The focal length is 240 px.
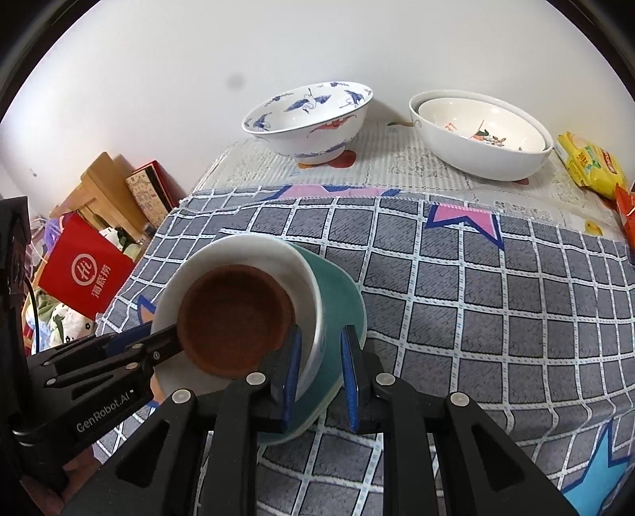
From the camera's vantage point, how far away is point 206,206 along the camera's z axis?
31.8cm

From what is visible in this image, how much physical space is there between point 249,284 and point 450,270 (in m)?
0.157

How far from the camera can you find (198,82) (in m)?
0.330

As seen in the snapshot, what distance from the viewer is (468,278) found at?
0.178 meters

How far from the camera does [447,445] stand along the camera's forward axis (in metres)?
0.050

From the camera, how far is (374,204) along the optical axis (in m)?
0.222

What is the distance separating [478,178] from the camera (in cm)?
23.8

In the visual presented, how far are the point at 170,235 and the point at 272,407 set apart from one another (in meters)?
0.325

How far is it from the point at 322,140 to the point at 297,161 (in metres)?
0.091

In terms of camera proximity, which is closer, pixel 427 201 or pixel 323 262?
pixel 323 262

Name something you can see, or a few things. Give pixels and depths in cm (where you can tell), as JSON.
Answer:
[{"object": "blue-crane bowl", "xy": [310, 119]}, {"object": "red bag", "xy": [85, 270]}, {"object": "small brown dish", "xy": [234, 318], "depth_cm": 13.3}, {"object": "teal plate", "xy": [341, 302], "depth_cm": 15.2}, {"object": "white bowl", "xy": [246, 254], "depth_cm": 15.6}]

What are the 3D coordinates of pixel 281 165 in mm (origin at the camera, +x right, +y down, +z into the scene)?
(-60, -154, 333)

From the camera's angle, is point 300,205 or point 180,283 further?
point 300,205

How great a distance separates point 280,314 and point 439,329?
4.62 inches

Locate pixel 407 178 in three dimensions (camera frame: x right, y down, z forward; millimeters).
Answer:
(100, -108, 260)

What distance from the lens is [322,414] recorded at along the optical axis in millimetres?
144

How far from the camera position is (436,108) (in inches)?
10.52

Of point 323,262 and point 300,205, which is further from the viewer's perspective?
point 300,205
